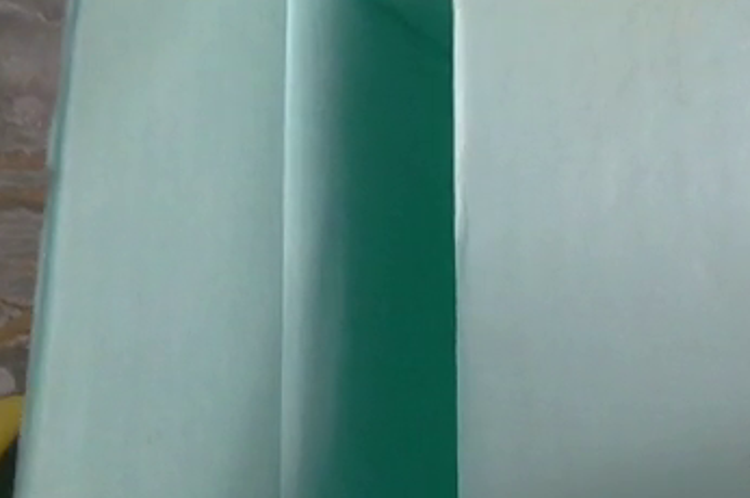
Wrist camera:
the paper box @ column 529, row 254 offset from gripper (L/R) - Right 0.4 cm
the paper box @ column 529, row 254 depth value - 7.6 cm
